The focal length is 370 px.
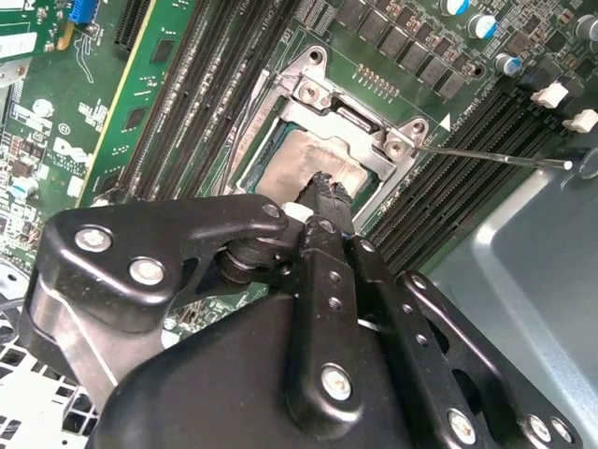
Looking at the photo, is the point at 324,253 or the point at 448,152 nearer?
the point at 324,253

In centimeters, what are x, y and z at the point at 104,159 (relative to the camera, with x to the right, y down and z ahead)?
(-7.8, -2.6, 14.9)

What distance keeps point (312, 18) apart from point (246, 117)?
4.9 cm

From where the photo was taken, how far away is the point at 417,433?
66 millimetres

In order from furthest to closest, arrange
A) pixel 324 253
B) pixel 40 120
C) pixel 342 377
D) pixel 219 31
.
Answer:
1. pixel 40 120
2. pixel 219 31
3. pixel 324 253
4. pixel 342 377

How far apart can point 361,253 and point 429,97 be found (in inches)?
3.31

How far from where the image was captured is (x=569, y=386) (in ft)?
0.417

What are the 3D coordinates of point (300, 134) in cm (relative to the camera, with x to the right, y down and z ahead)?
(0.1, -3.9, 16.4)

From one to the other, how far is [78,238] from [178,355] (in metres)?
0.029

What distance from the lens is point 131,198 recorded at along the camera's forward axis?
185 millimetres

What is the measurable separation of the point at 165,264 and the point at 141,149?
0.118 meters

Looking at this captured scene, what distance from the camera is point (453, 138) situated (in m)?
0.172

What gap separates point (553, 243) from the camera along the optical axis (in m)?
0.160

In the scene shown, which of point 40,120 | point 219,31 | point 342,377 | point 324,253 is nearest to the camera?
point 342,377

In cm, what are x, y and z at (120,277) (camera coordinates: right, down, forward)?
(-3.1, 1.0, 6.5)

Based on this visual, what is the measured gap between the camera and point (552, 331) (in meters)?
0.142

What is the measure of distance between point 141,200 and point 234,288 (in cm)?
10.6

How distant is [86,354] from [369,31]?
143 mm

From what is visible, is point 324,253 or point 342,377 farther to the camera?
point 324,253

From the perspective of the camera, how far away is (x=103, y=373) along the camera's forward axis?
0.198 ft

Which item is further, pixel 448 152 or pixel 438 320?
pixel 448 152

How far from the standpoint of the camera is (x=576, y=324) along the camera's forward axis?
136 mm

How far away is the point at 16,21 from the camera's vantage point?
0.113 m
